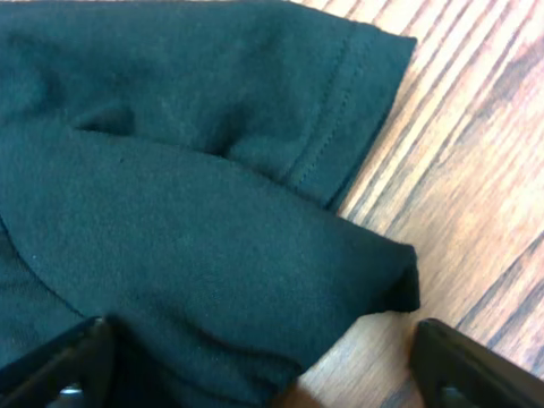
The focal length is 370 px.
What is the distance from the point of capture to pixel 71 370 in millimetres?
74

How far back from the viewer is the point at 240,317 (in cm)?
9.4

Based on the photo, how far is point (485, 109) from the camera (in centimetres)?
11.1

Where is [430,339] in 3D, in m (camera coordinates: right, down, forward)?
(0.037, 0.032, 0.087)

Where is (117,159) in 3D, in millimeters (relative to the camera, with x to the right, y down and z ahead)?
(-44, -13, 103)

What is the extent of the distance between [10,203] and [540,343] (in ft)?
0.501

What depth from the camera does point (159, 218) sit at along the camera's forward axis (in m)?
0.099

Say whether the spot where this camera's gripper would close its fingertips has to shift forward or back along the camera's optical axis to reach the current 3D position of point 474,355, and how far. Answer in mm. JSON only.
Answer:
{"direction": "back", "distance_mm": 23}

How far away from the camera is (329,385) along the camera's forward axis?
3.97 inches

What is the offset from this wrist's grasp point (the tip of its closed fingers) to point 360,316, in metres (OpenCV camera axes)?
(0.028, -0.003, 0.009)

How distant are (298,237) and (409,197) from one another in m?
0.038

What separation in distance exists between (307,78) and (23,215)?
0.092 metres

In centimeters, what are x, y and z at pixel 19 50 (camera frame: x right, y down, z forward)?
(-7.9, -4.8, 11.2)

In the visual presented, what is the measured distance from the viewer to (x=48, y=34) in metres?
0.106

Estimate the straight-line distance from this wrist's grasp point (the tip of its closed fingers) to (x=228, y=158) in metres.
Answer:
0.050

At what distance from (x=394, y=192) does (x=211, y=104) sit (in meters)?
0.059

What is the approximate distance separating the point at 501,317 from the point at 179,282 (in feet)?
0.282

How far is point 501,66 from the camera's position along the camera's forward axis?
114 mm

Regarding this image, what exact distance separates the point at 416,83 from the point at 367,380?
90 millimetres

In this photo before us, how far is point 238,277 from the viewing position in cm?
9.4

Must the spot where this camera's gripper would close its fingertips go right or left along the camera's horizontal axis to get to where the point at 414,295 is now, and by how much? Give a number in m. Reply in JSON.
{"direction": "right", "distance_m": 0.041}

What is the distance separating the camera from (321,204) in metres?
0.104
